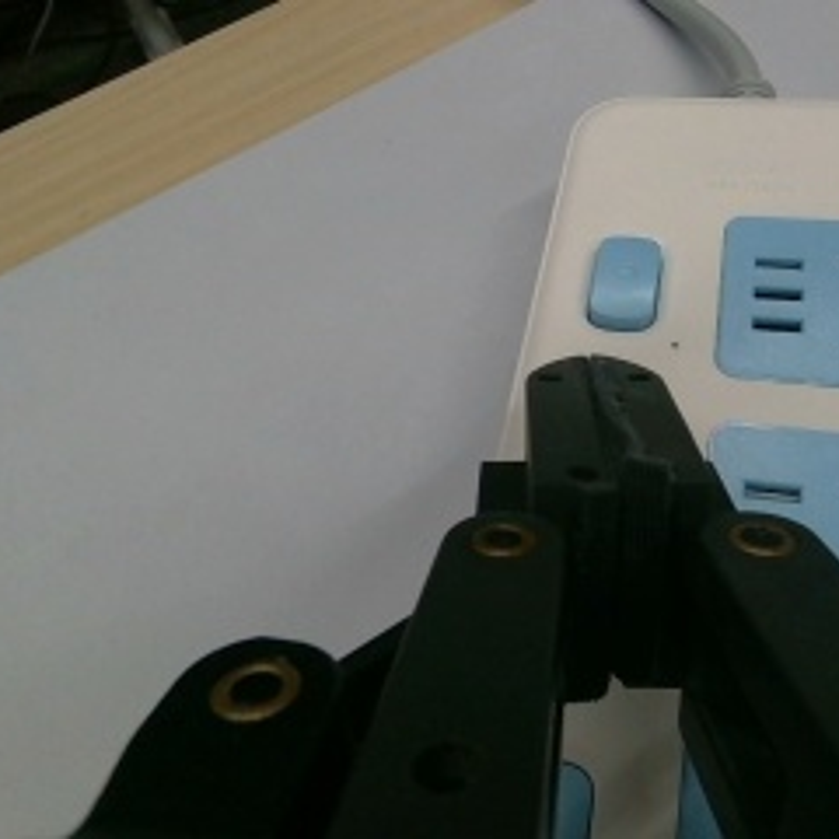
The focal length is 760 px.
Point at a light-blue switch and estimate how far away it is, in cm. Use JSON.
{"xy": [627, 281], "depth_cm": 12.9}
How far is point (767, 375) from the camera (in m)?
0.118
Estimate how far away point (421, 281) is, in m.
0.175
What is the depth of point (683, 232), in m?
0.135
